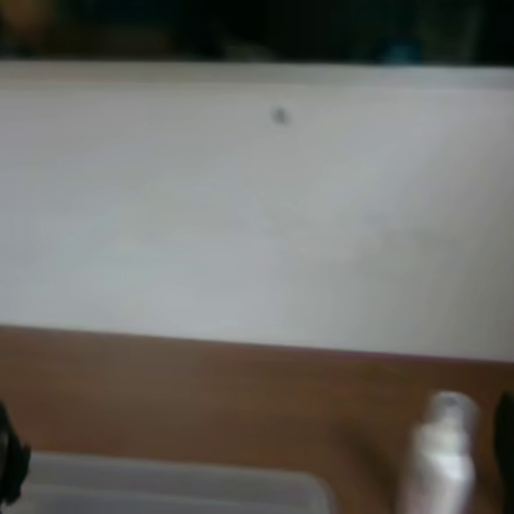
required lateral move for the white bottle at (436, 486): Right.
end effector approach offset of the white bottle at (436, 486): 195 millimeters.
